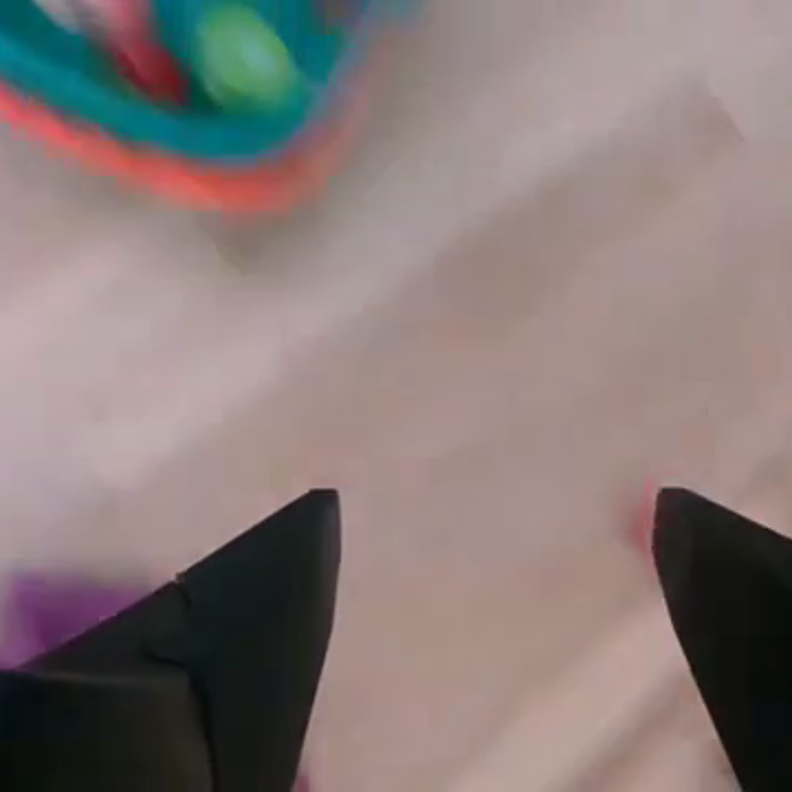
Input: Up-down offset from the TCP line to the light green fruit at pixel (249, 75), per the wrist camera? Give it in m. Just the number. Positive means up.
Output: 0.084
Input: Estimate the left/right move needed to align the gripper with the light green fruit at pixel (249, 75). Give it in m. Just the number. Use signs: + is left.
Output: 0.093
